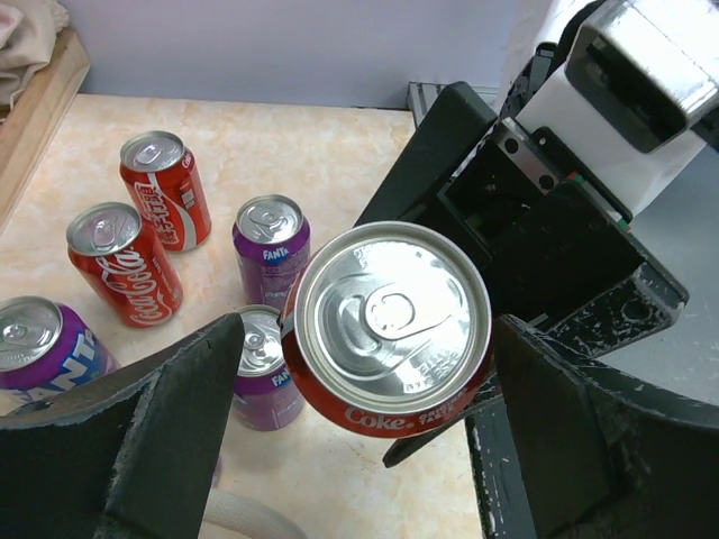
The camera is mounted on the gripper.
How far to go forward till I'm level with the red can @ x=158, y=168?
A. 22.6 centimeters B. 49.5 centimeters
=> A.
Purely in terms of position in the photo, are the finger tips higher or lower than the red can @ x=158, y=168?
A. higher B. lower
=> B.
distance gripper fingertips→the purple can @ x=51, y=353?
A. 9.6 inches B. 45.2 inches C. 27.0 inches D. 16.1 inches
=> A.
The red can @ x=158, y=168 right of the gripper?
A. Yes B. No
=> B.
